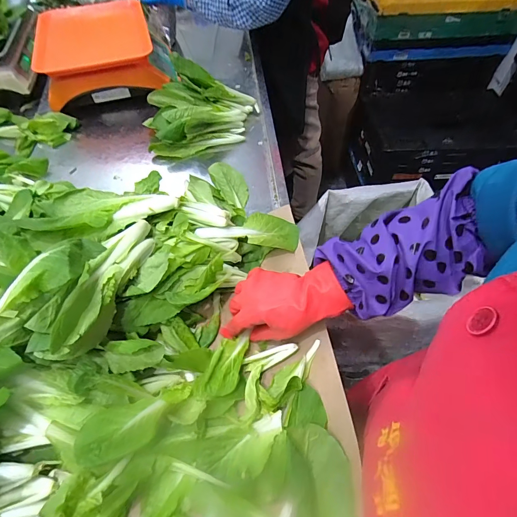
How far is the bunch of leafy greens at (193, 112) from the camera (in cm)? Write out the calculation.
Edge pixels: (150, 92), (242, 141)
Actual size ~ 21.1 cm
Size in the image = sqrt((242 - 150)**2 + (141 - 92)**2) = 104 px
Focal length ~ 330 px
Depth = focal length * actual size / size in the image = 330 * 21.1 / 104 = 67.0 cm
